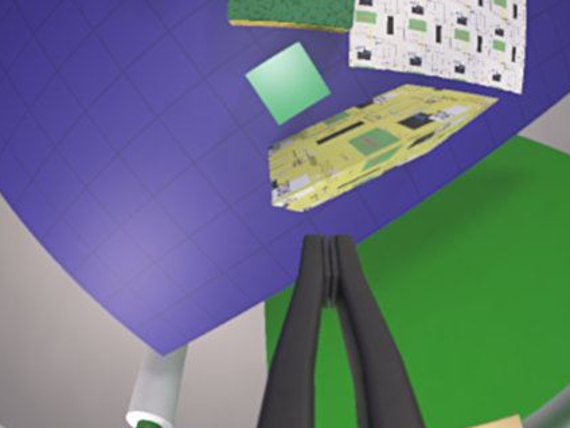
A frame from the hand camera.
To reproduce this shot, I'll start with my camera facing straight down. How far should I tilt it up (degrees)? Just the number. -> 25
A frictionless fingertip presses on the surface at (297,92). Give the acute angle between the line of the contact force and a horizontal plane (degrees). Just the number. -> 90
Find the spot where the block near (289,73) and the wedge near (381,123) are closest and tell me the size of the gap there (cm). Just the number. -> 2.1
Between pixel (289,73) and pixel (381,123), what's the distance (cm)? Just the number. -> 7.5
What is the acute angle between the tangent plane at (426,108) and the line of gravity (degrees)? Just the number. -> 0
